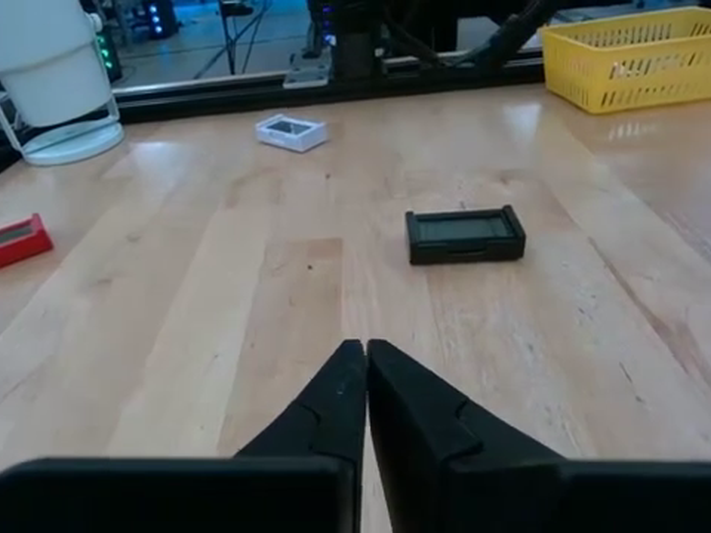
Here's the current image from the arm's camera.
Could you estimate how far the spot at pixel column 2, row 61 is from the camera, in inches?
15.7 inches
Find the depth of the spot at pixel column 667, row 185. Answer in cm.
32.5 centimetres
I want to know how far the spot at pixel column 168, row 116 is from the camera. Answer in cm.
53.2 centimetres
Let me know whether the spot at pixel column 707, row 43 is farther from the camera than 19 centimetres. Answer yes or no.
yes
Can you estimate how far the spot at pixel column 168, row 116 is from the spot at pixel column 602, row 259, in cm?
46.6 centimetres
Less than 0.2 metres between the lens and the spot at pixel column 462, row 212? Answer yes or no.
no
